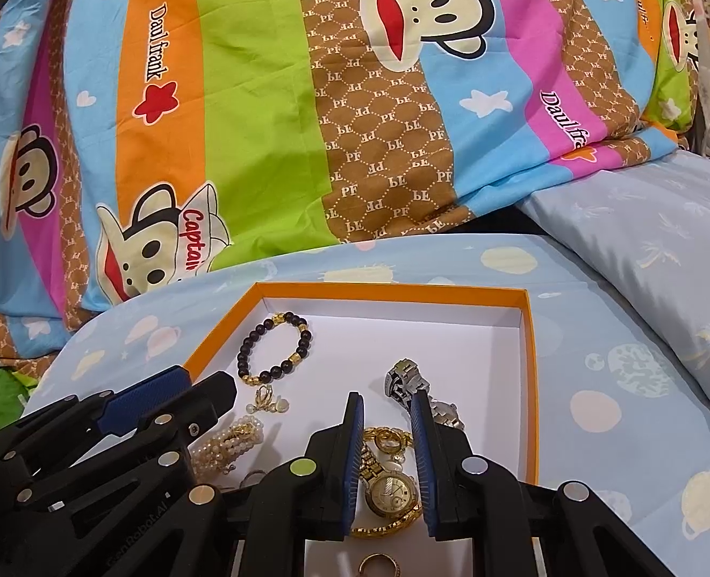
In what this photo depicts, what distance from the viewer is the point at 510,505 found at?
5.5cm

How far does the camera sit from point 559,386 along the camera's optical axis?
0.157 m

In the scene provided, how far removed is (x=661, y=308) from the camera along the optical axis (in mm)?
150

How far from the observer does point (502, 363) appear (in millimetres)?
181

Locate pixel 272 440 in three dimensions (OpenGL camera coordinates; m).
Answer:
(-0.049, -0.085, -0.173)

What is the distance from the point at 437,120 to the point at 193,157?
297 mm

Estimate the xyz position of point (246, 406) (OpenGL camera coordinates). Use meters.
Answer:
(-0.071, -0.074, -0.196)

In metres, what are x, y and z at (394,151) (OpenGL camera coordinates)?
(0.042, 0.158, -0.358)

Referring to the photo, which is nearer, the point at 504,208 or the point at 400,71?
the point at 504,208

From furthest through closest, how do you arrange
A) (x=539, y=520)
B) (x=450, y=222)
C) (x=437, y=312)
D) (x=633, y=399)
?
(x=450, y=222), (x=437, y=312), (x=633, y=399), (x=539, y=520)

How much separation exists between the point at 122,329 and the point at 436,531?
0.387m

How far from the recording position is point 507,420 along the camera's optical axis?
0.149 m

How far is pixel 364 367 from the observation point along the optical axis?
0.676 feet

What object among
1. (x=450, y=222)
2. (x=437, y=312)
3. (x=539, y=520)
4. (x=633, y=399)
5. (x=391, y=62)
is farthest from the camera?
(x=391, y=62)

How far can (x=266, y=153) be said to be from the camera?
0.356 metres

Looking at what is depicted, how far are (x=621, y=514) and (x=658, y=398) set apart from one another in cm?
8.0

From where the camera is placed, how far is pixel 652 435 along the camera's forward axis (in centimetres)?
10.9

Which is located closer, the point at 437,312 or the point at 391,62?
the point at 437,312

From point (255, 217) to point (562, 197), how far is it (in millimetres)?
342

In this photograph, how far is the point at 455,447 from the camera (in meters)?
0.082

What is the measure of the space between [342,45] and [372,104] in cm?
9.6

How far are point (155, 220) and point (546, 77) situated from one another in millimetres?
562
